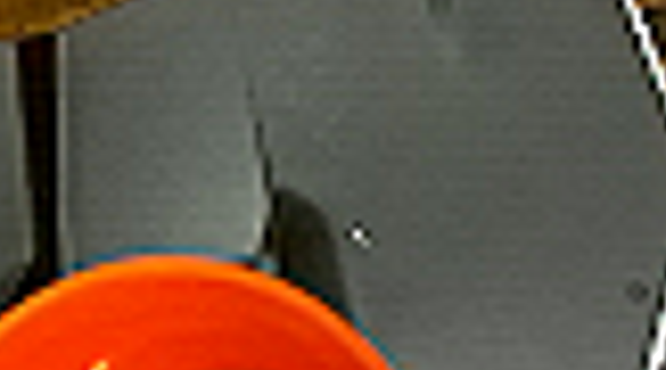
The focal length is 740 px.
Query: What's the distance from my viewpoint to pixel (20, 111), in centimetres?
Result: Estimated at 54.9 centimetres.
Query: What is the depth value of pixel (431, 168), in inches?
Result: Somewhere near 17.0 inches.
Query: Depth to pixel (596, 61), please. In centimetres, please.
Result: 40.7 centimetres from the camera.
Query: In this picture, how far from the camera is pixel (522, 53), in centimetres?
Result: 42.0 centimetres, roughly.
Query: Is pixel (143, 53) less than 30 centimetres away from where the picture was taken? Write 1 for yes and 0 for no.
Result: 0
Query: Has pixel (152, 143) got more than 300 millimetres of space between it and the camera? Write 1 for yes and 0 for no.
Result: 1
